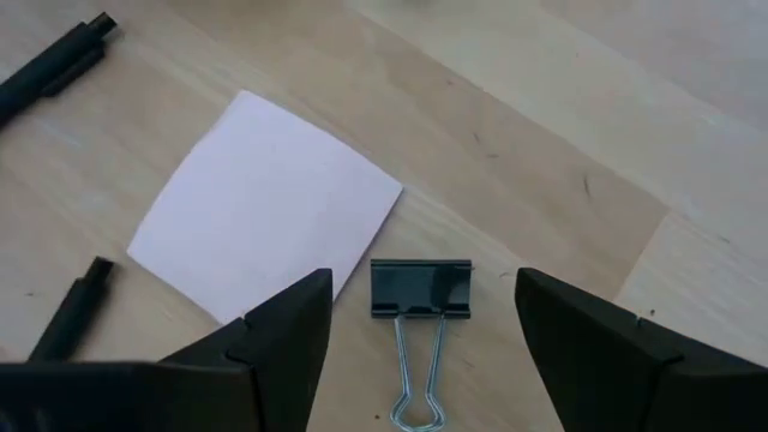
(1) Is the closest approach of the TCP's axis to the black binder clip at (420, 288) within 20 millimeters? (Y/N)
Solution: Y
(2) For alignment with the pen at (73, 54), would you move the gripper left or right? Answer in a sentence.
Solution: To center on the pen at (73, 54), the arm must translate left.
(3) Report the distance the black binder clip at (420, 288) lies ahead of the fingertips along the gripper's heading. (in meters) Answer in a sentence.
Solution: Only counting the approach direction, the black binder clip at (420, 288) is forward of the fingertip plane by 0.014 meters.
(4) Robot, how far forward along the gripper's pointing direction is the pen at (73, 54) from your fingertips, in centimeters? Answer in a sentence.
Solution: Moving straight along its axis, the tool tip reaches the level of the pen at (73, 54) after 7.5 centimeters.
